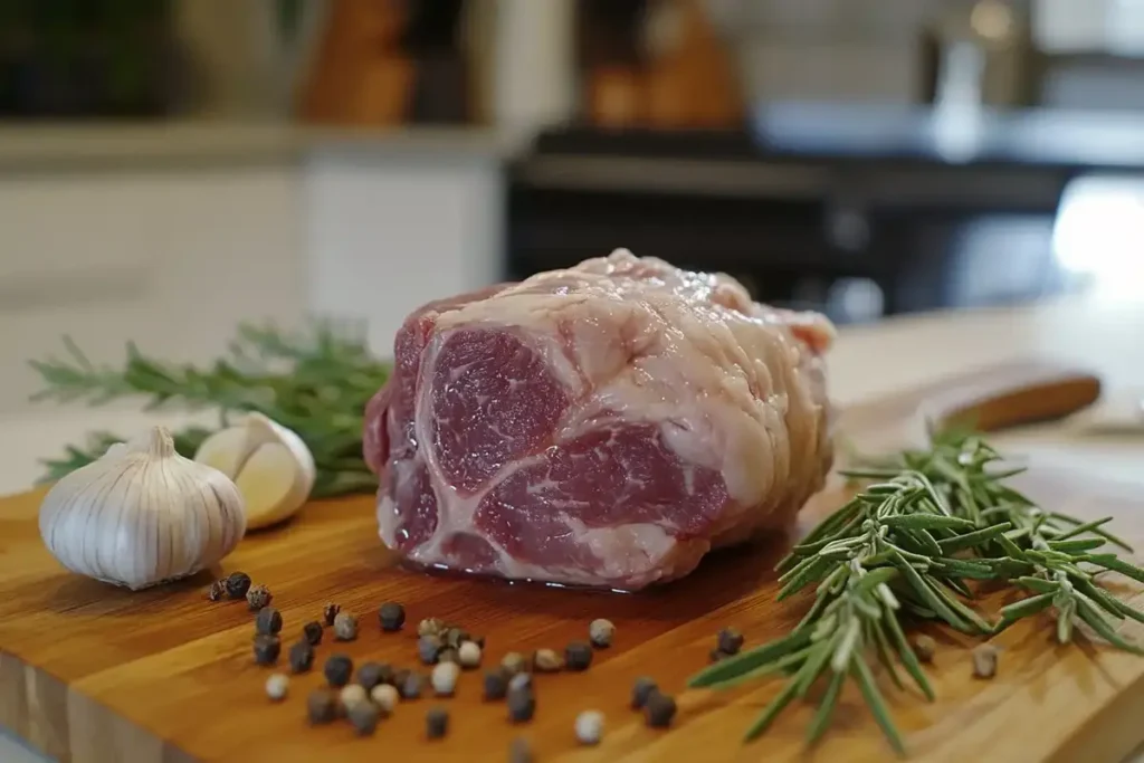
nearer of the raw meat at (599, 425) and the rosemary sprig at (240, 384):
The raw meat
estimated 3D distance, the rosemary sprig at (240, 384) to the knife wooden handle at (1011, 397):
32cm
max dimension of the rosemary leaf at (750, 660):
3cm
length estimate for the raw meat at (599, 425):
13cm
viewer distance to the knife wooden handle at (1011, 397):
80cm
